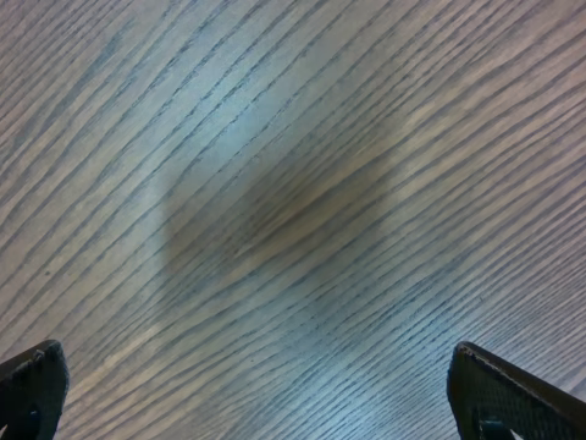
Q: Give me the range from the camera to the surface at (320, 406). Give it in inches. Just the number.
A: 8.6
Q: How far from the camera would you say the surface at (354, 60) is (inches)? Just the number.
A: 7.5
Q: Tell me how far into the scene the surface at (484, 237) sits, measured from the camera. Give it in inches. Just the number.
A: 8.2
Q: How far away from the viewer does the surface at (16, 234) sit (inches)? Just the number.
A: 7.6
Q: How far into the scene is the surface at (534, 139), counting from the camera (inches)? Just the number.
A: 7.9
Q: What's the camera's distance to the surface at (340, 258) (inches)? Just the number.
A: 8.1
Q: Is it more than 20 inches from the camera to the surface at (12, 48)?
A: No
